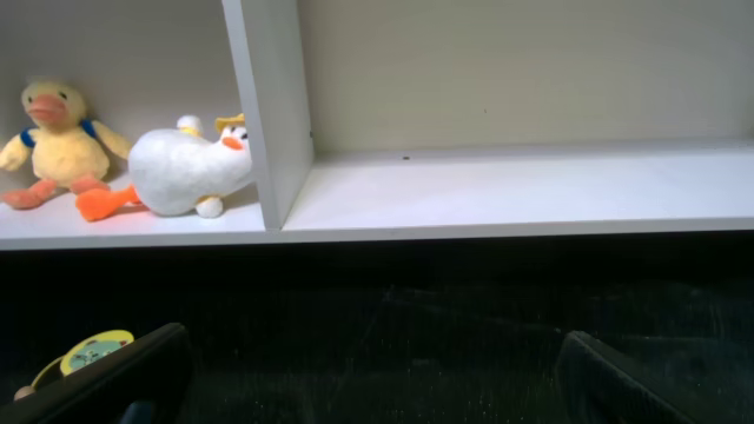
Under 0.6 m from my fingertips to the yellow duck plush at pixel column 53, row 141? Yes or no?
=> yes
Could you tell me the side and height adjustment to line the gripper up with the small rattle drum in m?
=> left by 0.234 m and down by 0.165 m
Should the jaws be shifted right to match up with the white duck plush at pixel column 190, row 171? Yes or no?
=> no
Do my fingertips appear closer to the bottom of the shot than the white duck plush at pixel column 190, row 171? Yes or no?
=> yes
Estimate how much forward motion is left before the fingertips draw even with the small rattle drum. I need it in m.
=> 0.138 m
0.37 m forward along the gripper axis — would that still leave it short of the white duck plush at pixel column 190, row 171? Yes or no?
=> no
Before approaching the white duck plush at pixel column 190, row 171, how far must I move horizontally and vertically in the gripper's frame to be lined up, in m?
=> left by 0.160 m and down by 0.047 m
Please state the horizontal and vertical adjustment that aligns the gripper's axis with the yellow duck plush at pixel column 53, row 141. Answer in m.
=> left by 0.326 m and down by 0.042 m
